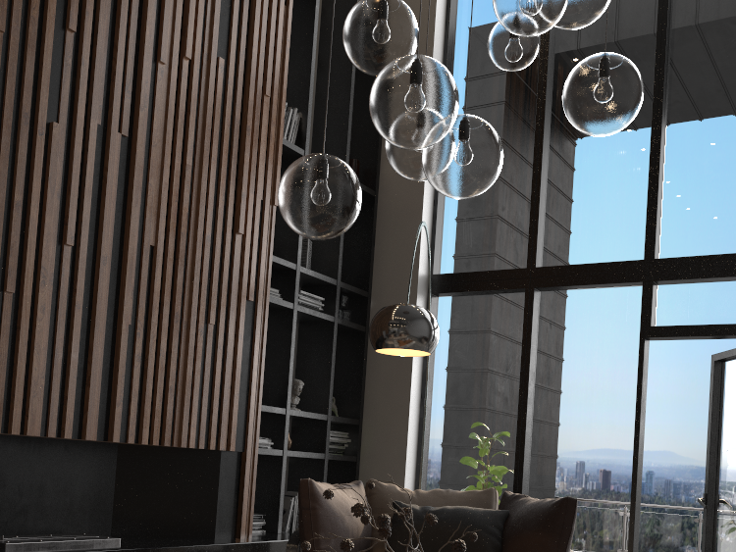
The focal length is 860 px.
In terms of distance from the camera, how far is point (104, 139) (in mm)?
4604

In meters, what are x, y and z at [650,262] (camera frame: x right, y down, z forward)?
(1.93, -0.09, 6.01)

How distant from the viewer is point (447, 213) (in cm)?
708

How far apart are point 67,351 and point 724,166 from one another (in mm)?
4400

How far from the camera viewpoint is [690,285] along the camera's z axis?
5924 millimetres

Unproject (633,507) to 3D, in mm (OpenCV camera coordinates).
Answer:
(1801, 1553, 5649)

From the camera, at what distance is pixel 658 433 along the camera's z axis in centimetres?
2253

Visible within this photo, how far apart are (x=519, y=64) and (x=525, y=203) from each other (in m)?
3.90

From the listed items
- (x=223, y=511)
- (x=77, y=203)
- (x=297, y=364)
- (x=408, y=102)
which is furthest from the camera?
(x=297, y=364)

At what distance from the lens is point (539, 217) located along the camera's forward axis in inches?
257

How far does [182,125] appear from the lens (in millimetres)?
5061

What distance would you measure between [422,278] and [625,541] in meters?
2.50

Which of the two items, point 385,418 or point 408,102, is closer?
point 408,102

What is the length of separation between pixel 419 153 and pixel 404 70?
0.66 meters

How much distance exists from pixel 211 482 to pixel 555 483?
253cm

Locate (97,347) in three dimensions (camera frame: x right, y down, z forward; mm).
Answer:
(-1380, 364, 4382)

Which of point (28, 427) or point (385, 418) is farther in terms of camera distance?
point (385, 418)

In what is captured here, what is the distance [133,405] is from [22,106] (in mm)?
1552

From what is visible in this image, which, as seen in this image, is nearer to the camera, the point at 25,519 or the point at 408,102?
the point at 408,102

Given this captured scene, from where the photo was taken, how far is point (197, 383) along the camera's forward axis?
16.4 ft

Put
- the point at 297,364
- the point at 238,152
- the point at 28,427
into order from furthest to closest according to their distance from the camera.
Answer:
the point at 297,364 → the point at 238,152 → the point at 28,427

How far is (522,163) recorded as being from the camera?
6825mm

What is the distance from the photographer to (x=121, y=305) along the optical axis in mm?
4562
